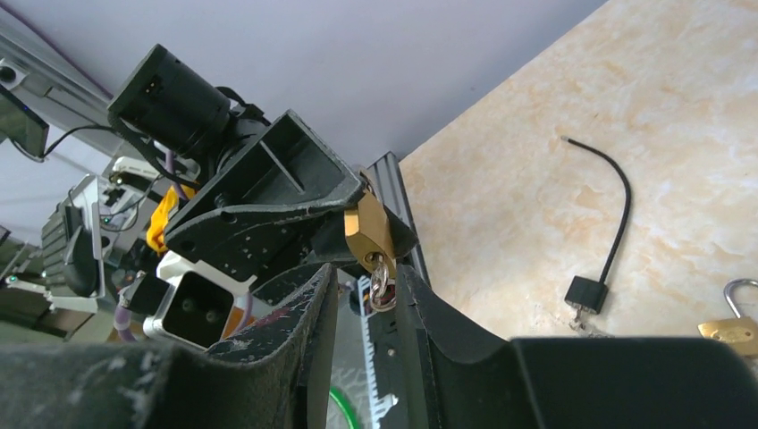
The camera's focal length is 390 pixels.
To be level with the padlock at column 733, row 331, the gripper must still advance 2 inches.
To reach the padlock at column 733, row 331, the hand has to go right.
